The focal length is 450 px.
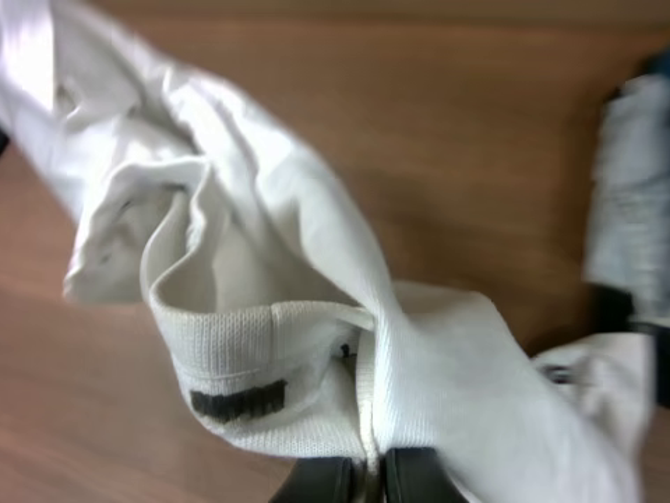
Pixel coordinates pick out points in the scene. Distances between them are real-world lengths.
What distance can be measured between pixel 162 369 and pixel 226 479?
0.400 ft

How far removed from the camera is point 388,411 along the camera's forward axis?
7.7 centimetres

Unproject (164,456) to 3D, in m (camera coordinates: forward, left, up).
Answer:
(0.427, 0.155, -0.187)

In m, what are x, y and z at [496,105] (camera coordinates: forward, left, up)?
(0.429, -0.158, 0.143)

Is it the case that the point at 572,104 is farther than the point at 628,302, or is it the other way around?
the point at 572,104

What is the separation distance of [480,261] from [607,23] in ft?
0.874

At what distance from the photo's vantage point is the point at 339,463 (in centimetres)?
6.4

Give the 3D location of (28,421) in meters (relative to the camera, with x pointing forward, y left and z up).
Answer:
(0.482, 0.307, -0.171)

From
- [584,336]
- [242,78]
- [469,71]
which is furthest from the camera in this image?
[242,78]

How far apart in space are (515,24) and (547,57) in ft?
0.172

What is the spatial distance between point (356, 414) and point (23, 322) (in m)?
0.561

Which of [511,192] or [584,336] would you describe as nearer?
[584,336]

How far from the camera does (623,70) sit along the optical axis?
400 mm

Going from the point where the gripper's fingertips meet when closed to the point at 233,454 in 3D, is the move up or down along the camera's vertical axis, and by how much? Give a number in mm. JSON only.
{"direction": "down", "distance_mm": 145}

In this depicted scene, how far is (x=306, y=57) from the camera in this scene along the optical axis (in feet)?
1.687

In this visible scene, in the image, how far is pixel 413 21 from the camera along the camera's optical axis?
0.484 meters

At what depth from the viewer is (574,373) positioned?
33.0cm

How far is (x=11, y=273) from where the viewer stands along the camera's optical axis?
54.8 centimetres

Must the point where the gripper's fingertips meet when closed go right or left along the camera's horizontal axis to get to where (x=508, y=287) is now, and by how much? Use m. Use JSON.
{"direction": "right", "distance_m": 0.141}

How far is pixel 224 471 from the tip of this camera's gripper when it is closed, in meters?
0.365

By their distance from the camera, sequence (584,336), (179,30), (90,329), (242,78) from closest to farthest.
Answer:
(584,336)
(90,329)
(242,78)
(179,30)

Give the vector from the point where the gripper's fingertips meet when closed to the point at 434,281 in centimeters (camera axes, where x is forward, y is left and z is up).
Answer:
(30.3, -8.1, 0.8)

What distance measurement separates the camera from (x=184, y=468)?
16.46 inches

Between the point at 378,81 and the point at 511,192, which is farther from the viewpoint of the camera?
the point at 378,81

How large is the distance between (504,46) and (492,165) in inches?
5.28

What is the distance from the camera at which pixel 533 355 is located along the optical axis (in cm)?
35.5

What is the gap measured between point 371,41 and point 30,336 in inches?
19.25
